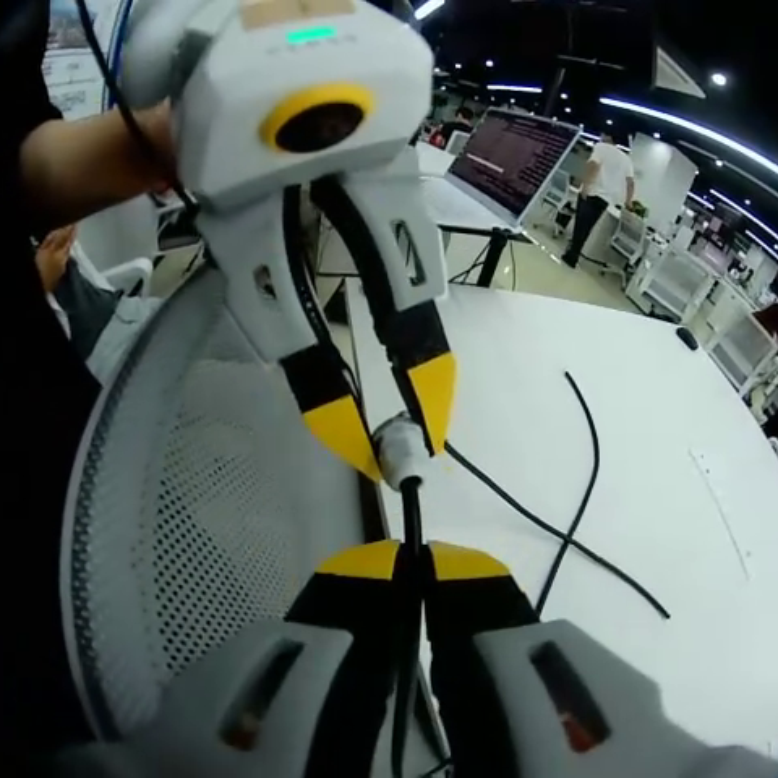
Hey, how wide's the gland?
(A) 20 mm
(B) 9 mm
Answer: A
I want to know how far the gland is from the camera.
(A) 82 mm
(B) 141 mm
Answer: B
